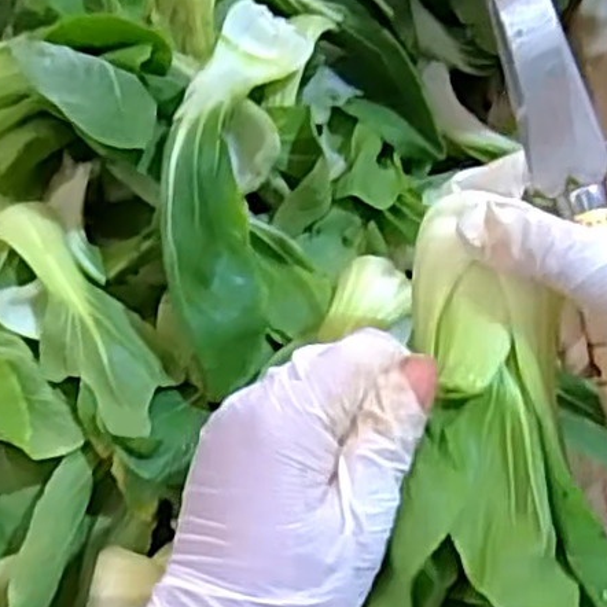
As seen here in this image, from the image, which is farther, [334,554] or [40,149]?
[40,149]

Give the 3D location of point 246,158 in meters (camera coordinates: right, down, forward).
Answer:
(-0.027, -0.068, 0.439)

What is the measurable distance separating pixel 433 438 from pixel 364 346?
0.124 feet

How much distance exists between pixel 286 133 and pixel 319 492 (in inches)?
8.63

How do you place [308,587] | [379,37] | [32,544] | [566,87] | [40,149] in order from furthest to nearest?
[379,37], [40,149], [32,544], [566,87], [308,587]

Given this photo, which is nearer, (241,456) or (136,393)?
(241,456)

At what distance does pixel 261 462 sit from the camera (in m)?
0.274

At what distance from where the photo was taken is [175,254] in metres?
0.376

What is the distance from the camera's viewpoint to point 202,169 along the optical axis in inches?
15.22

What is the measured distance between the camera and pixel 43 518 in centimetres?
37.8

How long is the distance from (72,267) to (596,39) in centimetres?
37.0

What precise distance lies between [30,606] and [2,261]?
0.467 feet

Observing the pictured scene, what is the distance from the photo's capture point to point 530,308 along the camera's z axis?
0.296 m

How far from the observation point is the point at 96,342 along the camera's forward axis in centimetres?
38.1

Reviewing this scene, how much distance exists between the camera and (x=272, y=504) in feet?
0.886

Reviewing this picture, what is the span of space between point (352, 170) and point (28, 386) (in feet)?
0.618

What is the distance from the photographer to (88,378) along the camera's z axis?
382mm

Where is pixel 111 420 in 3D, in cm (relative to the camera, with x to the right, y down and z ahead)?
(-7.8, 4.8, 37.7)

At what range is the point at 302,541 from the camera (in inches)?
10.53

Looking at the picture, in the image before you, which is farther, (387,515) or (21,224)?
(21,224)

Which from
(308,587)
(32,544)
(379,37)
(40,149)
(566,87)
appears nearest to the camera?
(308,587)

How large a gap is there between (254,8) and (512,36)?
0.163 m

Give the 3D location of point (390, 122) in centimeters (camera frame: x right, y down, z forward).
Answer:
(4.6, -9.5, 48.9)
